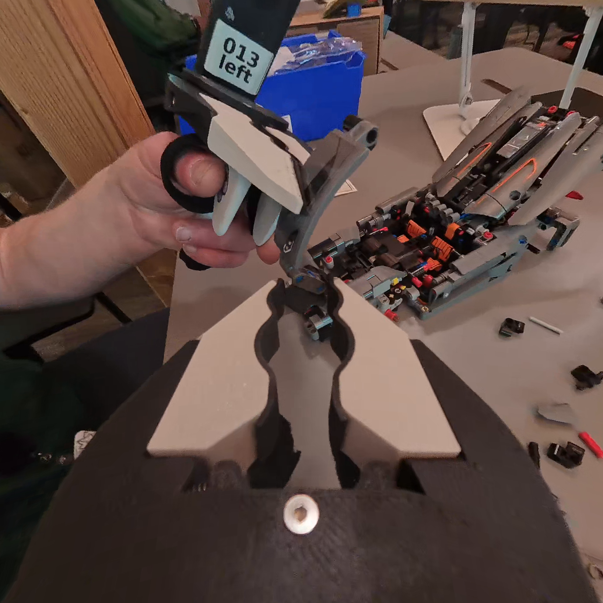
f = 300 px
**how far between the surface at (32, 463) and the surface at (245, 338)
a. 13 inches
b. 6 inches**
a.

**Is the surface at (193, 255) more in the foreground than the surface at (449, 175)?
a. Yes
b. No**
a.

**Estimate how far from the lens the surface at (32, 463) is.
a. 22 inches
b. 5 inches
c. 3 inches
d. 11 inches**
d.

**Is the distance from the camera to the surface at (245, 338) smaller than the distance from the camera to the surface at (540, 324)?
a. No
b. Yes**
b.

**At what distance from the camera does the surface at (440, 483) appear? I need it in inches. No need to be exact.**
2 inches

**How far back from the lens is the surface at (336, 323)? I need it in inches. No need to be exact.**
4 inches

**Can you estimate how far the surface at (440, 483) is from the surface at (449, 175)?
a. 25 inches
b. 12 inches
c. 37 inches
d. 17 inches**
b.

